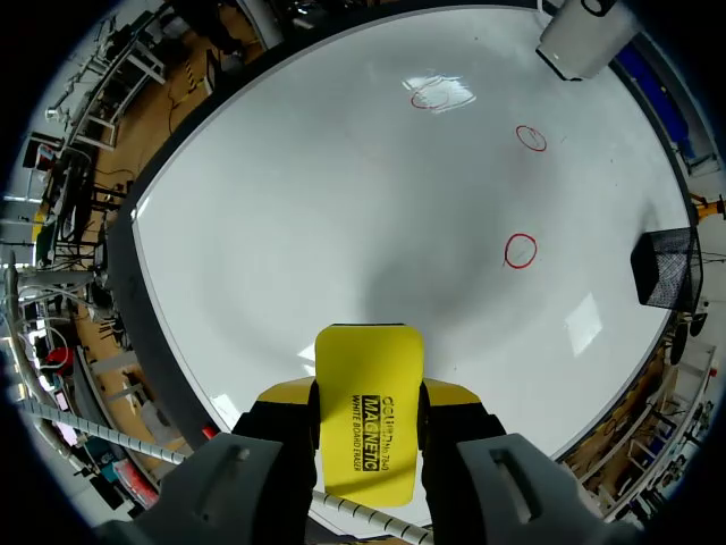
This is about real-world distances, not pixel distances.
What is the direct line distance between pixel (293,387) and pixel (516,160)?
Roughly 23.2 cm.
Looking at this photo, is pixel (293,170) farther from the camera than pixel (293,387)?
yes
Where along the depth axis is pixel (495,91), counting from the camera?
Somewhere near 16.1 cm.
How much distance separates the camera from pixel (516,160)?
That's 16.3 cm.
